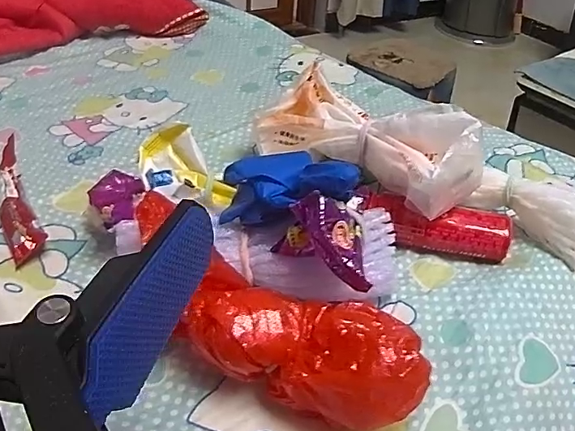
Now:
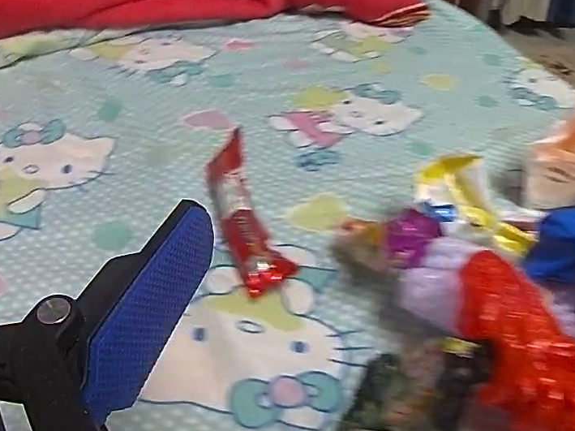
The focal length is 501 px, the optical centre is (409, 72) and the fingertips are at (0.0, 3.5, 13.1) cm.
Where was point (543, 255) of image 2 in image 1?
[237, 201]
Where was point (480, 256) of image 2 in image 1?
[147, 197]
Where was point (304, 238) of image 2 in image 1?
[65, 218]
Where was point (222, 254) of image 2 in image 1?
out of view
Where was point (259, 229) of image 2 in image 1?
[26, 212]
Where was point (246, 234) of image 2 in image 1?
[13, 215]
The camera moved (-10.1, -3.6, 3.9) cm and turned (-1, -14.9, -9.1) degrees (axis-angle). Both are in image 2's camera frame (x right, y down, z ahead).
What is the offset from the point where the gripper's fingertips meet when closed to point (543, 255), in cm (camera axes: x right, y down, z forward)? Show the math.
In image 1: (237, 201)
Lens distortion: too large to triangulate
Depth ≈ 22.7 cm
Right of the camera ≈ 6.5 cm
Down from the camera ≈ 8.9 cm
Offset = (right, down, depth) − fingertips = (6.5, 8.9, 22.7) − (0.0, 3.5, 13.1) = (6.5, 5.4, 9.6) cm
Between the fingers? no
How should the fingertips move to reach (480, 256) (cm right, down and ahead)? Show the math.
In image 1: (147, 197)
Lens distortion: too large to triangulate
Depth ≈ 18.9 cm
Right of the camera ≈ 2.8 cm
Down from the camera ≈ 7.3 cm
Offset = (right, down, depth) − fingertips = (2.8, 7.3, 18.9) − (0.0, 3.5, 13.1) = (2.8, 3.8, 5.8) cm
Between the fingers? no
